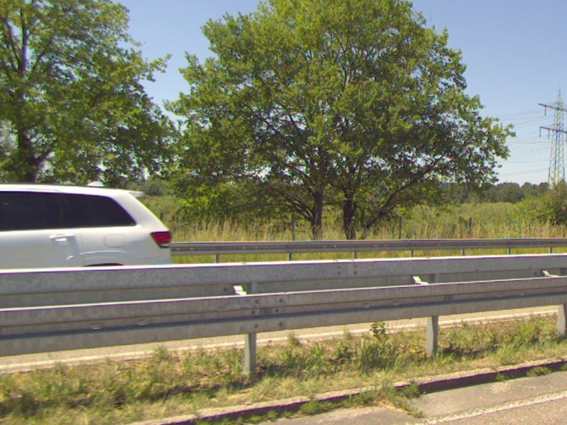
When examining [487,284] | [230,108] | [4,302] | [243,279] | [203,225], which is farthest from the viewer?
[230,108]

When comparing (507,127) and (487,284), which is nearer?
(487,284)

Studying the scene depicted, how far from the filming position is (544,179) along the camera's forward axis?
35363mm

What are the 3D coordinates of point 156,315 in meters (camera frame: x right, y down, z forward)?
(-0.95, 0.75, 5.03)

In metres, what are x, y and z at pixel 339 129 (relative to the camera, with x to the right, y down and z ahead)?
(2.11, -2.98, 23.64)

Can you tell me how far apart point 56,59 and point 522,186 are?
25162mm

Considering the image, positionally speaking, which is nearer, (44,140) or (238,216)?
(238,216)

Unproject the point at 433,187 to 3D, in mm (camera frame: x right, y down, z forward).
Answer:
(8447, -1337, 34805)

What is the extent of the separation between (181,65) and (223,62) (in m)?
1.73

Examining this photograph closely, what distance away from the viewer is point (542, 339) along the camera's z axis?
6294 mm

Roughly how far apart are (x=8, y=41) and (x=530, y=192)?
27.5 m

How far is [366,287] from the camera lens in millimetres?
5745

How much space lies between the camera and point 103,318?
191 inches

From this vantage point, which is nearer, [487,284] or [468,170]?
[487,284]

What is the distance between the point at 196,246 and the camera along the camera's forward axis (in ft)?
26.6

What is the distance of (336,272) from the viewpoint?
5.89 m

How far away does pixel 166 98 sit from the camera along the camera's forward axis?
86.3ft

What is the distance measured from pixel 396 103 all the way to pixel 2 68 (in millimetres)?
13483

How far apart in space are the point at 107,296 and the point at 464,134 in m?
25.7

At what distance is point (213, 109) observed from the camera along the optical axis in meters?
25.7

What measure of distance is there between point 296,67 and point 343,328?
18571 mm

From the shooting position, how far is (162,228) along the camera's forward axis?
314 inches

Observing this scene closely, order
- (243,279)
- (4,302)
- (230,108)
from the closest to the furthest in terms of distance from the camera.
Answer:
1. (4,302)
2. (243,279)
3. (230,108)
